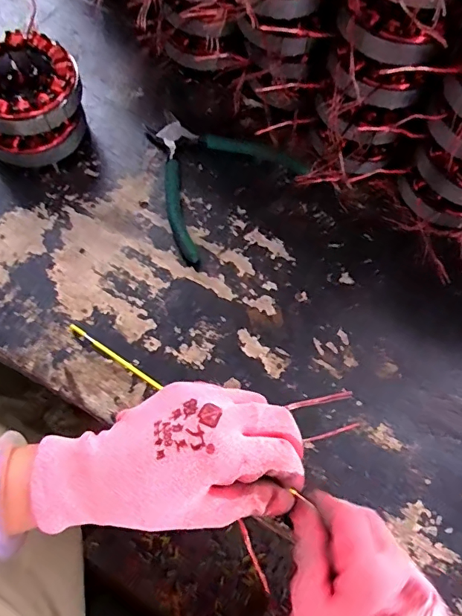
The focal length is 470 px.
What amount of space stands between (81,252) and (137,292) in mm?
62

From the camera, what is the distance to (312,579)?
255mm

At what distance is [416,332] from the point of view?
36.6 cm

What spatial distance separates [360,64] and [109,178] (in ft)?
0.741

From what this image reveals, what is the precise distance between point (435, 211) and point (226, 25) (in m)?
0.246

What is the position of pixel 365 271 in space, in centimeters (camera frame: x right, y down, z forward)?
(11.2, -3.0, 38.8)

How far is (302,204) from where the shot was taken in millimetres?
416

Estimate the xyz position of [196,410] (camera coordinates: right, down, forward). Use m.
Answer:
(-0.020, 0.058, 0.263)

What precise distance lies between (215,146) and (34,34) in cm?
17.1

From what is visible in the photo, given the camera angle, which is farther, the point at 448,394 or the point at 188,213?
the point at 188,213

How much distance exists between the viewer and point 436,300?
1.220ft

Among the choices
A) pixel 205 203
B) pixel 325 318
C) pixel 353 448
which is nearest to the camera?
pixel 353 448

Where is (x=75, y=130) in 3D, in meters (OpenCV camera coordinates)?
(-0.134, -0.153, 0.413)

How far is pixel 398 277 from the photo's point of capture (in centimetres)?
38.3

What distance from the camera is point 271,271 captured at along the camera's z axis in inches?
15.34

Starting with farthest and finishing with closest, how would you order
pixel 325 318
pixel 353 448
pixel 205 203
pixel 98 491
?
1. pixel 205 203
2. pixel 325 318
3. pixel 353 448
4. pixel 98 491

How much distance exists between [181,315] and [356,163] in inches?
7.75

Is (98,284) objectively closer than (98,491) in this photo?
No

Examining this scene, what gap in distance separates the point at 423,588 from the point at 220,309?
8.93 inches

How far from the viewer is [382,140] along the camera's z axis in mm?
389

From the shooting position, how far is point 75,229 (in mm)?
402

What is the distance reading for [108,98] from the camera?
1.506 ft

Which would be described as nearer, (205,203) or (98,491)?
(98,491)
